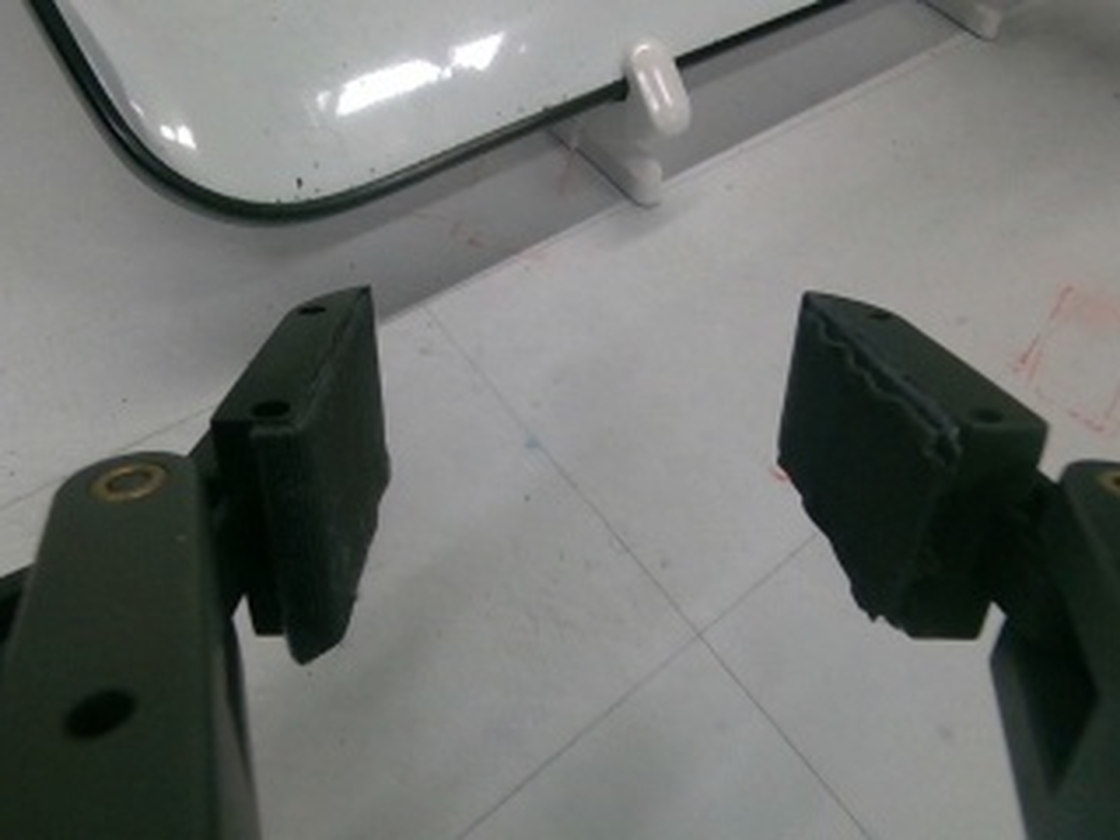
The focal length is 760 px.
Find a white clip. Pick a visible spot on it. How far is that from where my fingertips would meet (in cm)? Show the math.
Where the fingertips would meet: pixel (572, 387), depth ≈ 10.8 cm
White clip: pixel (614, 134), depth ≈ 19.1 cm
Ahead = object depth - fingertip depth = 19.1 - 10.8 = 8.3 cm
Right of the fingertips ≈ 1.4 cm
Down from the fingertips ≈ -6.7 cm
Total distance = √(ahead² + right² + down²) = √(8.3² + 1.4² + (-6.7)²) = 10.8 cm
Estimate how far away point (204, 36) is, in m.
0.133
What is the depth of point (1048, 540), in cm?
7.4
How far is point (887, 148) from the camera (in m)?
0.230
